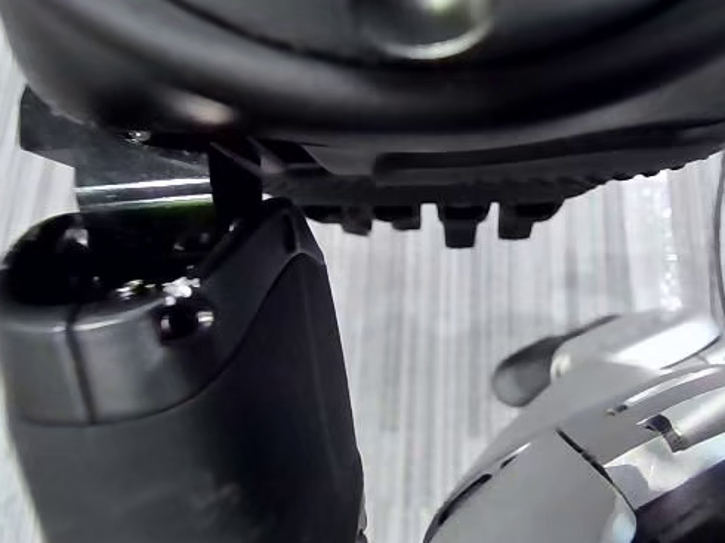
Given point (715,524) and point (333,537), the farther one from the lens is point (715,524).
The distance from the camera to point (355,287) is 600 mm.
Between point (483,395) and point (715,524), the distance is 444 mm.
